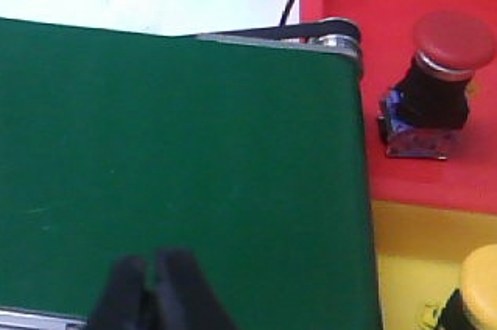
**Does the red button measure less than 20 mm in width? Yes or no?**
No.

**Horizontal centring check: should the red button move left or right, with the camera held still?**
Left.

